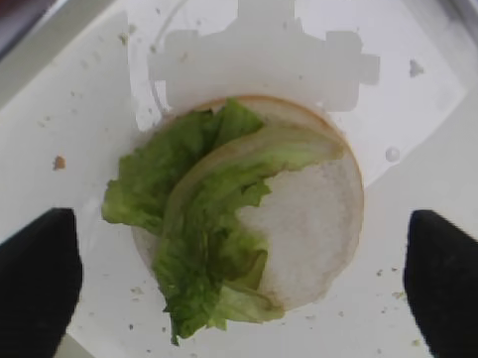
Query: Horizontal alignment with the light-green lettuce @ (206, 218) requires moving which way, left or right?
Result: Left.
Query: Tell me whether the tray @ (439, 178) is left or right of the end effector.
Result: Right.
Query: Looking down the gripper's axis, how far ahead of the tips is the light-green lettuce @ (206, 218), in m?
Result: 0.049 m.
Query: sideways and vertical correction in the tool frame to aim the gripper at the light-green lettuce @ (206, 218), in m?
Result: Left: 0.013 m; down: 0.025 m.
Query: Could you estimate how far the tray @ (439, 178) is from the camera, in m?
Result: 0.203 m.
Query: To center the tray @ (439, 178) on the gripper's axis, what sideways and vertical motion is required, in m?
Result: Right: 0.082 m; down: 0.025 m.
